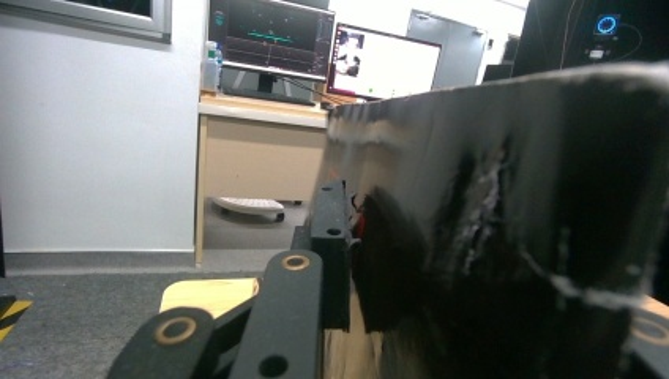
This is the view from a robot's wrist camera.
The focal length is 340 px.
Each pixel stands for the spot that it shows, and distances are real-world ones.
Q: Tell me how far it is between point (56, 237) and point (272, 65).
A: 118.1 cm.
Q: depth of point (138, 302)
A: 123.3 cm.
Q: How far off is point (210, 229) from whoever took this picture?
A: 182.4 cm.
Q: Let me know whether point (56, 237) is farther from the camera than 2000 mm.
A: No.
